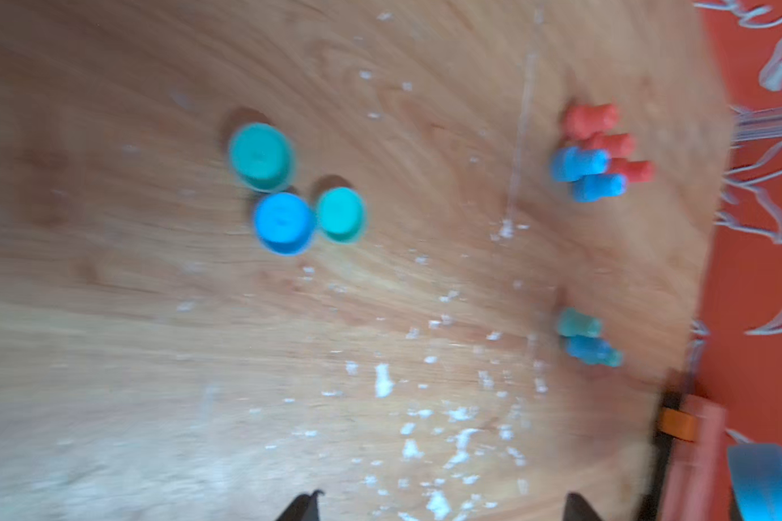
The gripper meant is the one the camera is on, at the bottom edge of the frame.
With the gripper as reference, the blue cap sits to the left.
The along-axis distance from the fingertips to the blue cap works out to 11.0cm.
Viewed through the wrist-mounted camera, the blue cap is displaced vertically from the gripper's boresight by 3.7cm up.
